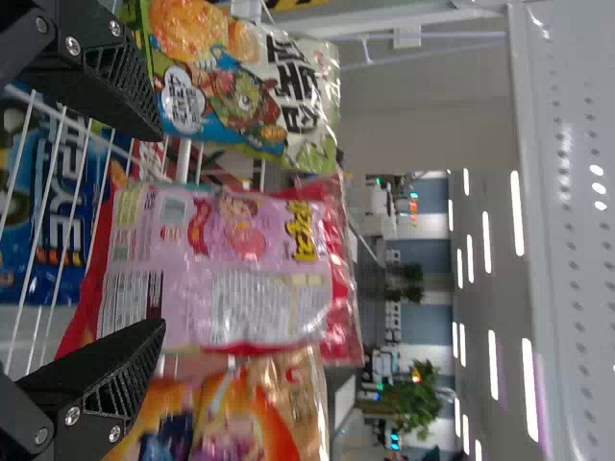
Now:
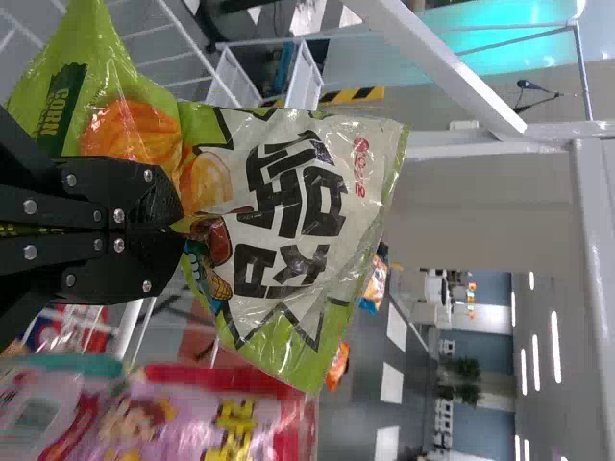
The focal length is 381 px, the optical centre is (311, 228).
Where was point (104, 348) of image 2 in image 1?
hidden
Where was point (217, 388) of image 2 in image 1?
[278, 195]
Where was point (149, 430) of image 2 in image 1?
[249, 210]
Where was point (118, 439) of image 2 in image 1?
[233, 214]
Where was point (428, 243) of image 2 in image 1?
[377, 149]
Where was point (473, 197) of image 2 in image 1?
[417, 100]
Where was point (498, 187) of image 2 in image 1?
[439, 89]
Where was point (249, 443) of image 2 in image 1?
[310, 219]
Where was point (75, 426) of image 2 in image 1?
[200, 212]
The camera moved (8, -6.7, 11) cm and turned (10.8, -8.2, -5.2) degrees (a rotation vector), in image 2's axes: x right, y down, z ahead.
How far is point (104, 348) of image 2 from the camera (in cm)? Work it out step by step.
Match in image 1: hidden, so can't triangulate
Depth by eye: about 31.7 cm
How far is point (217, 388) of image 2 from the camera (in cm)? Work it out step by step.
Match in image 1: (278, 195)
Lens distortion: small
Corrected for the turn = (278, 195) rotated by (-10.8, 8.2, 5.2) degrees = (333, 267)
Shift in y = 267 - 388 = -121 px
Pixels from centre = 267 - 228 = 39 px
Depth = (focal length * move down - pixels from centre * move ahead) / shift = (381 * (-6.7) - 39 * 11) / (-121) = (-2552.7 - 429) / (-121) = -2981.7 / (-121) = 24.6 cm
